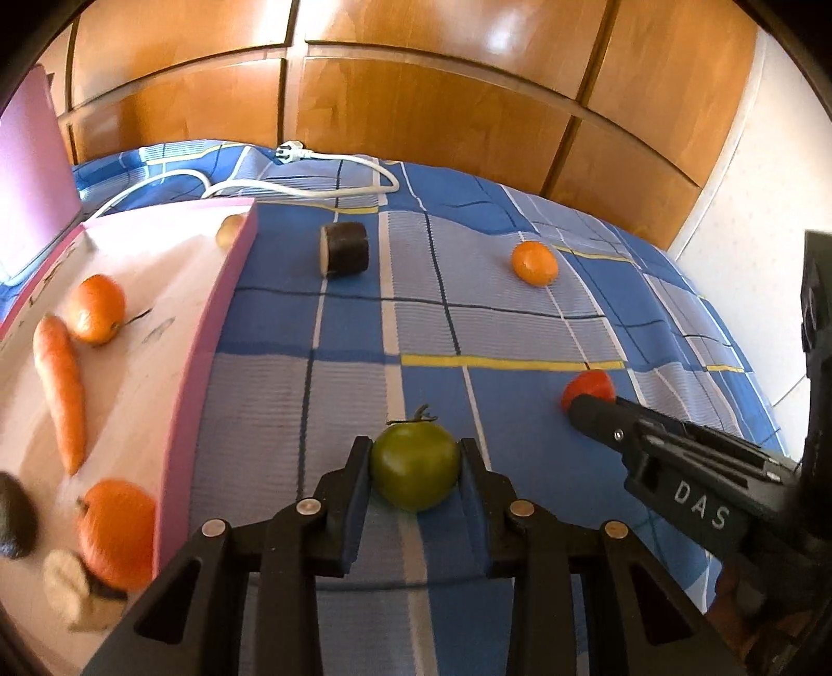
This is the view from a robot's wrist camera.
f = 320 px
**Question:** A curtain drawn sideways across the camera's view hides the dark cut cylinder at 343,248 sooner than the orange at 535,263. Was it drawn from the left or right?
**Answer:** Left

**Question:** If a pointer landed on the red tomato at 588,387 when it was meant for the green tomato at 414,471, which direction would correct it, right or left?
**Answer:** Left

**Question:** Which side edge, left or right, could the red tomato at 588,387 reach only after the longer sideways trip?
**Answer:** Left

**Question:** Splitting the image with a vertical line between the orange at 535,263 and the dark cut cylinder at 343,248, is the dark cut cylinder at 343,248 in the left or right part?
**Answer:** Left

